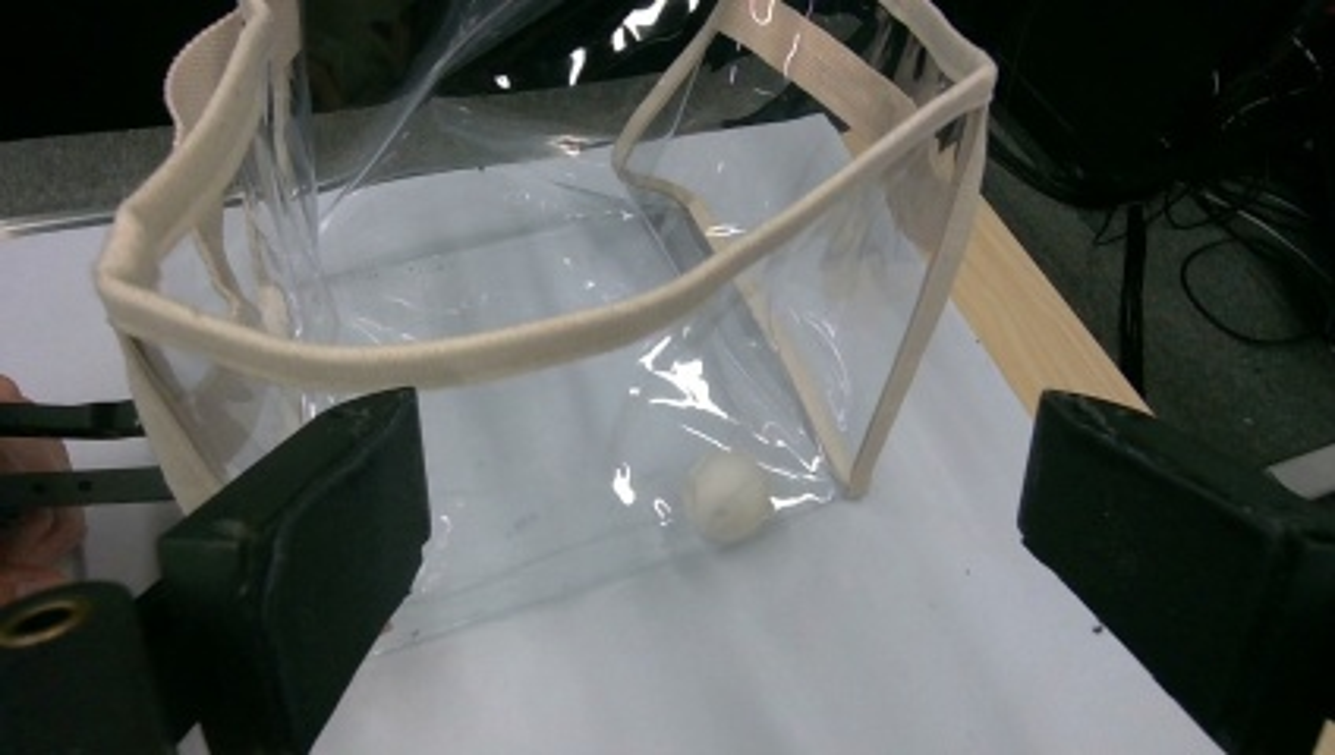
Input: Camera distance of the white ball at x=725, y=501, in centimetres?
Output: 32.4
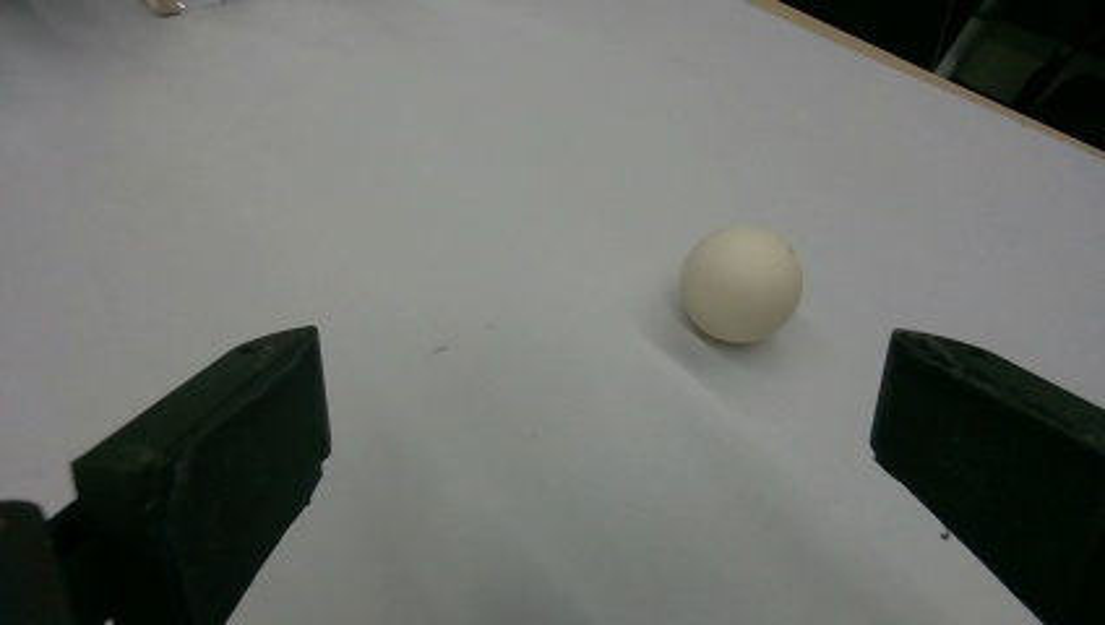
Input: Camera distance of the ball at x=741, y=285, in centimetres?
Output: 17.8
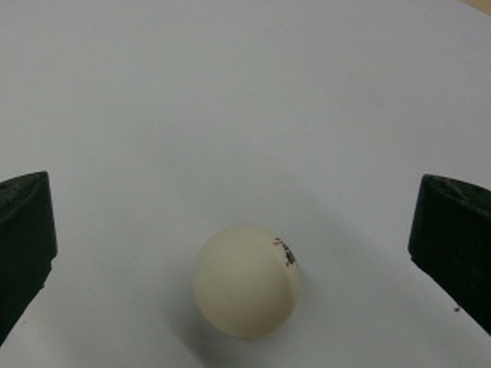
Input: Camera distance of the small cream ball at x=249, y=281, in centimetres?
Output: 12.4
